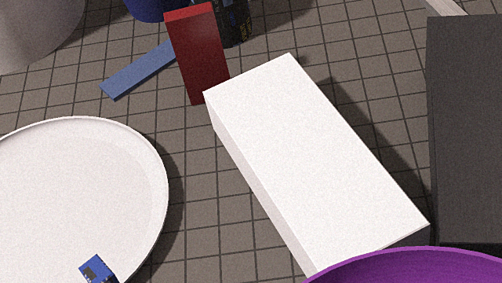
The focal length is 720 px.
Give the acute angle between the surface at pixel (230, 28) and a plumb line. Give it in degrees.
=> approximately 1°
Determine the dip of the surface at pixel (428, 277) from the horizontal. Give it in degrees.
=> approximately 66°
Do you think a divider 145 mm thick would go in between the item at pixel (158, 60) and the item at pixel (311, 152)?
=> no
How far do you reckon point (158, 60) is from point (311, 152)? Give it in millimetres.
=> approximately 170 mm
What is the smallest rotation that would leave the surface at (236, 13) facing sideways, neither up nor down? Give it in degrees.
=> approximately 0°
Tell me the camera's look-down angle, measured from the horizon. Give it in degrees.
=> approximately 49°
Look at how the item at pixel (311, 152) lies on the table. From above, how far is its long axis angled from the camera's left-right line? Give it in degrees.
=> approximately 64°
